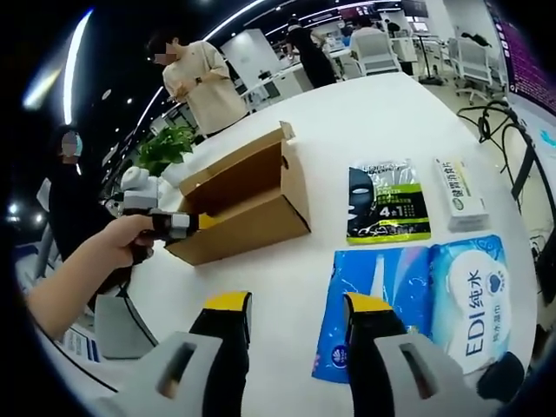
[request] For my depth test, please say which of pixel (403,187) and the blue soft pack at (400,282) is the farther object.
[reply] pixel (403,187)
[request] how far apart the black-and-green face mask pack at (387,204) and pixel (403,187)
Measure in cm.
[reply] ~4.3cm
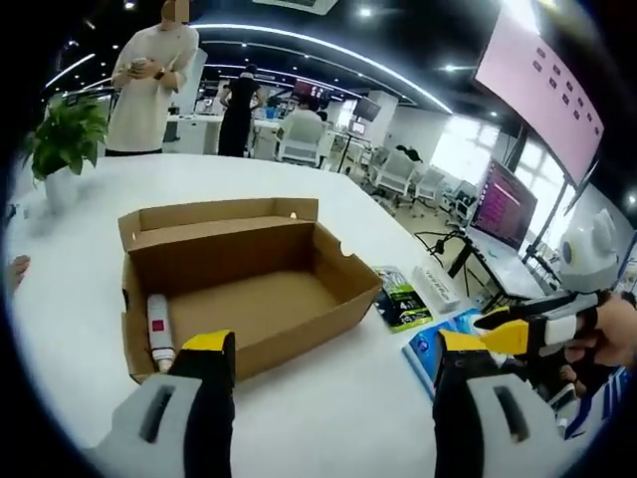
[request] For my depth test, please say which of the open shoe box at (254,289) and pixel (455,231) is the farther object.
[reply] pixel (455,231)
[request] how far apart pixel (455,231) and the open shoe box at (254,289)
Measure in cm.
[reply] ~53.2cm
